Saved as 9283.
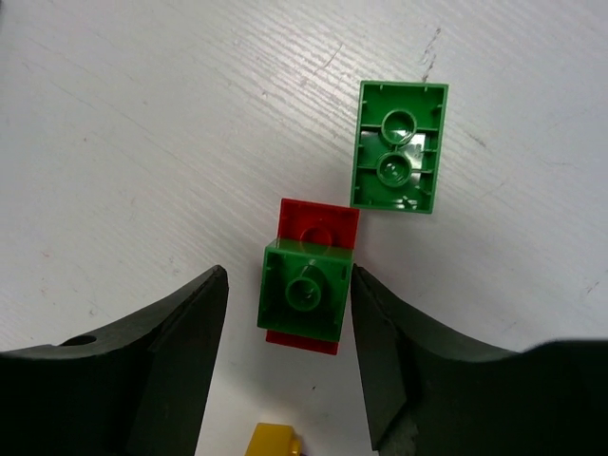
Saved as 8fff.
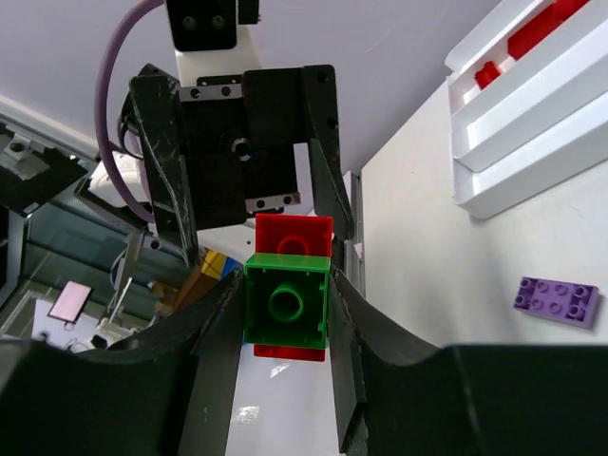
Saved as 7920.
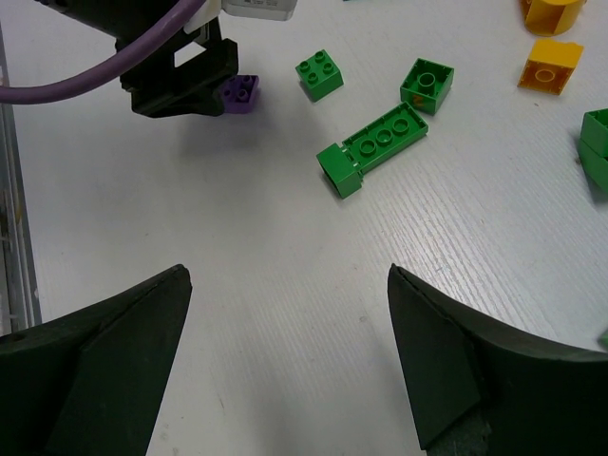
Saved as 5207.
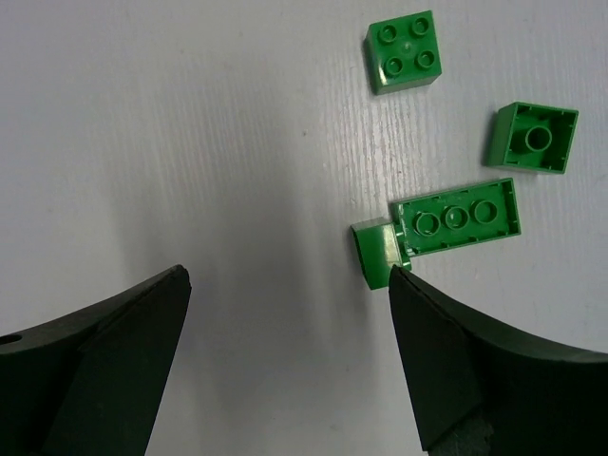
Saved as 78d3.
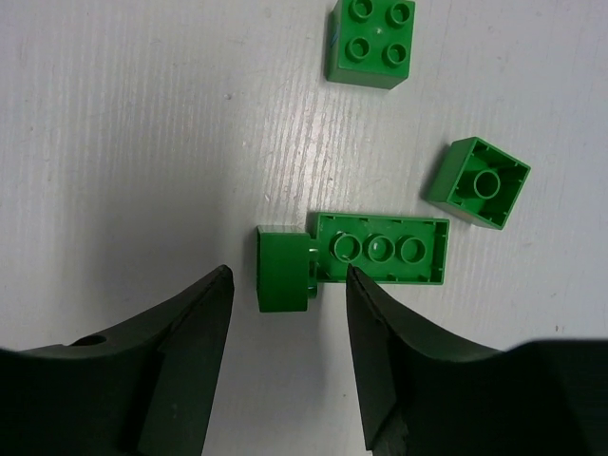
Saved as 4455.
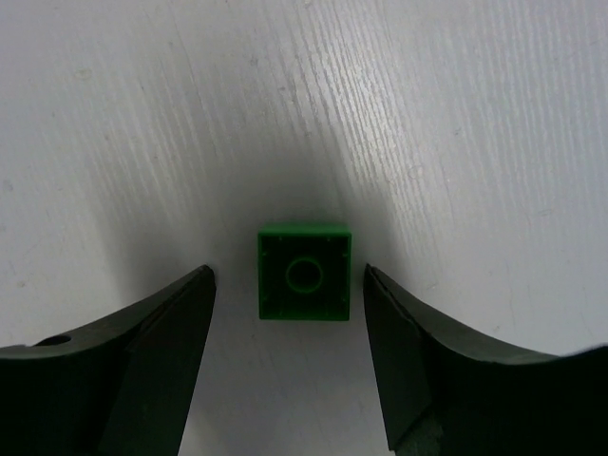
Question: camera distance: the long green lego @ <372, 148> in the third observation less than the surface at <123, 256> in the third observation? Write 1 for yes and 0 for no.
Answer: 1

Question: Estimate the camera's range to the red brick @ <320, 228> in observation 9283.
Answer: The depth of the red brick @ <320, 228> in observation 9283 is 0.157 m.

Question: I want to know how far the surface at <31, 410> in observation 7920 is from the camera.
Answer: The camera depth at the surface at <31, 410> in observation 7920 is 0.064 m.

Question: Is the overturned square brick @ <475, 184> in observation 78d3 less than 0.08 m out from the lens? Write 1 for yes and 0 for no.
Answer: 0

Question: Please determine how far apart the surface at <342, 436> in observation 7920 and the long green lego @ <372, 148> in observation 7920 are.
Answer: The distance of the surface at <342, 436> in observation 7920 from the long green lego @ <372, 148> in observation 7920 is about 0.223 m.

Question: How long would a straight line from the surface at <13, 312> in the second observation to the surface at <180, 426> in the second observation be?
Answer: The real-world distance between the surface at <13, 312> in the second observation and the surface at <180, 426> in the second observation is approximately 5.249 m.

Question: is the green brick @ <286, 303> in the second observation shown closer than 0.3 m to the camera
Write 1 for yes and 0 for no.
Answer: 1

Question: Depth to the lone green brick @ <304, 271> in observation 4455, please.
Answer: Looking through the camera, the lone green brick @ <304, 271> in observation 4455 is about 0.131 m away.

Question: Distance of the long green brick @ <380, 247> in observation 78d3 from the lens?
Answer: The long green brick @ <380, 247> in observation 78d3 lies at roughly 0.175 m from the camera.

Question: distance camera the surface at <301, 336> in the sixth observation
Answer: From the look of it, the surface at <301, 336> in the sixth observation is 0.156 m from the camera.

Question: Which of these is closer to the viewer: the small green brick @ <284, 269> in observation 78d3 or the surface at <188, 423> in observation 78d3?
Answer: Of the small green brick @ <284, 269> in observation 78d3 and the surface at <188, 423> in observation 78d3, the one in front from the camera's view is the surface at <188, 423> in observation 78d3.

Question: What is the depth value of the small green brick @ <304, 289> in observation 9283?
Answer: The estimated depth of the small green brick @ <304, 289> in observation 9283 from the camera is 0.144 m.

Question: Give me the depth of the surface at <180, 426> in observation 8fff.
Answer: The camera is separated from the surface at <180, 426> in observation 8fff by 0.067 m.

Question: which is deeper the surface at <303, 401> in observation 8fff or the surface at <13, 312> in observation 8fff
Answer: Between the surface at <303, 401> in observation 8fff and the surface at <13, 312> in observation 8fff, the greater distance from the camera belongs to the surface at <13, 312> in observation 8fff.

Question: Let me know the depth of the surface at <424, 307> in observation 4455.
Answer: The photo places the surface at <424, 307> in observation 4455 at a depth of 0.100 m.

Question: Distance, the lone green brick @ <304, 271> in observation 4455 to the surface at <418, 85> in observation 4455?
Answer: The 3D distance between the lone green brick @ <304, 271> in observation 4455 and the surface at <418, 85> in observation 4455 comes to 0.079 m.

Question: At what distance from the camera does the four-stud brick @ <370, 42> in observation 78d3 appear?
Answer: Seen from the camera, the four-stud brick @ <370, 42> in observation 78d3 lies at a depth of 0.153 m.

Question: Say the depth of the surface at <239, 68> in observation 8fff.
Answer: The surface at <239, 68> in observation 8fff lies at roughly 0.253 m from the camera.

